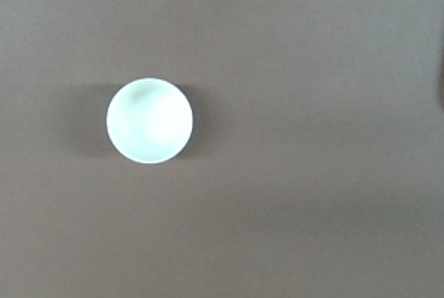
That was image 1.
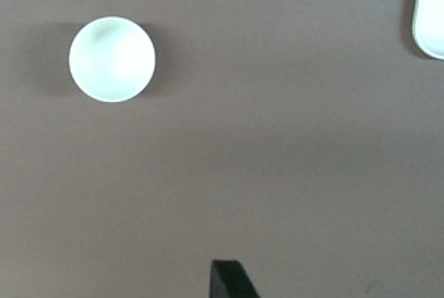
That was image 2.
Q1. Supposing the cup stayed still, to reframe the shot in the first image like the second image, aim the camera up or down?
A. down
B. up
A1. A. down

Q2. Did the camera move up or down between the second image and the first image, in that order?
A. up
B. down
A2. A. up

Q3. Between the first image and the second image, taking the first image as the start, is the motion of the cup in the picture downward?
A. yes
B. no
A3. B. no

